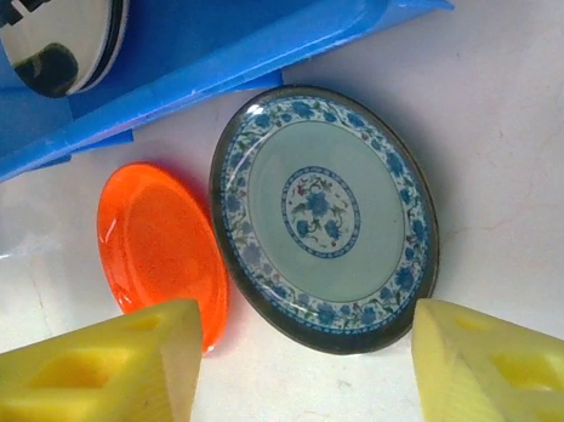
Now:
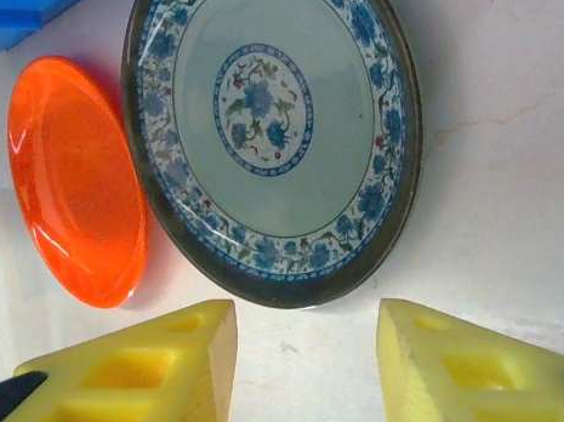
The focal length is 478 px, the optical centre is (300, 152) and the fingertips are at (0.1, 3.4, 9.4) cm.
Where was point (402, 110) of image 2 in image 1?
[424, 222]
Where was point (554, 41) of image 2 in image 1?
[519, 181]
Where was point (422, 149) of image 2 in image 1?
[438, 243]
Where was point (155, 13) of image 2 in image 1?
[236, 141]
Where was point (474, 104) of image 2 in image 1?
[471, 216]
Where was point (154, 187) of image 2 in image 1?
[235, 265]
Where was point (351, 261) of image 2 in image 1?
[392, 320]
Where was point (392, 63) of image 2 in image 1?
[416, 191]
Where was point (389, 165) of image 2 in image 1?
[417, 255]
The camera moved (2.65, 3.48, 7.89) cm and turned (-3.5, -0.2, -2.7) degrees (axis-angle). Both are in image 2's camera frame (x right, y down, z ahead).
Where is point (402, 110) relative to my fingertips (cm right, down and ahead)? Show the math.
In image 1: (424, 222)
Lens distortion: small
With the camera's turn undone = (424, 222) rotated by (3.5, 0.2, 2.7) degrees = (422, 198)
Disparity in y = 198 − 110 = 88 px
Pixels from centre = 198 − 152 = 46 px
Depth = (focal length × move down − pixels from centre × move ahead) / disparity = (478 × 3.48 − 46 × 7.89) / 88 = (1663.44 − 362.94) / 88 = 1300.5 / 88 = 14.8 cm
Right of the camera = (x − centre x) × depth / focal length = (402 − 300) × 14.8 / 478 = 3.2 cm
Down from the camera = (y − centre y) × depth / focal length = (110 − 152) × 14.8 / 478 = -1.3 cm
From the fingertips = (right, down, depth) − fingertips = (3.2, -1.3, 14.8) − (0.1, 3.4, 9.4) = (3.1, -4.7, 5.4) cm
Between the fingers? no
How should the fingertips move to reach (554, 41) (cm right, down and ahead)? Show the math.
In image 1: (519, 181)
Lens distortion: small
With the camera's turn undone = (519, 181) rotated by (3.5, 0.2, 2.7) degrees = (520, 162)
Disparity in y = 162 − 41 = 121 px
Pixels from centre = 162 − 152 = 10 px
Depth = (focal length × move down − pixels from centre × move ahead) / disparity = (478 × 3.48 − 10 × 7.89) / 121 = (1663.44 − 78.9) / 121 = 1584.54 / 121 = 13.1 cm
Right of the camera = (x − centre x) × depth / focal length = (554 − 300) × 13.1 / 478 = 7.0 cm
Down from the camera = (y − centre y) × depth / focal length = (41 − 152) × 13.1 / 478 = -3.0 cm
From the fingertips = (right, down, depth) − fingertips = (7.0, -3.0, 13.1) − (0.1, 3.4, 9.4) = (6.9, -6.4, 3.7) cm
Between the fingers? no
